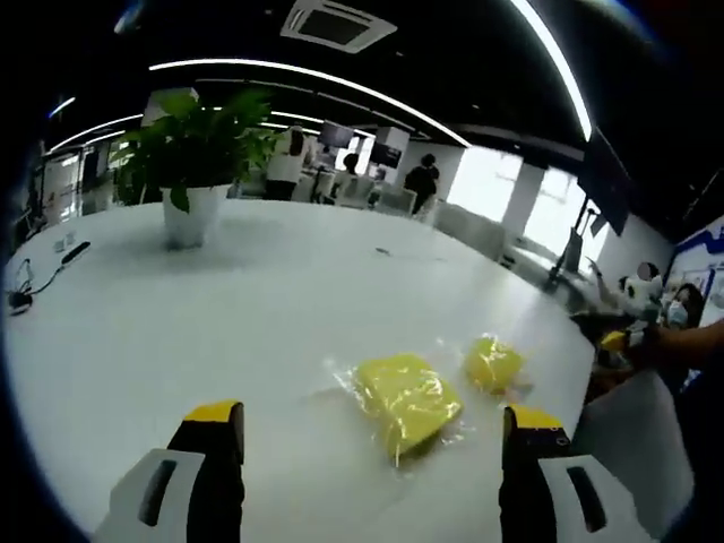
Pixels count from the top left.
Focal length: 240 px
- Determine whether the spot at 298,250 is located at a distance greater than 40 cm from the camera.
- Yes.
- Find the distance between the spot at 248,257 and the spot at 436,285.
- 40.5 cm.
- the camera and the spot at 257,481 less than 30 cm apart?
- Yes.
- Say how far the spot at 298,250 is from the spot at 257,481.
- 45.4 cm.
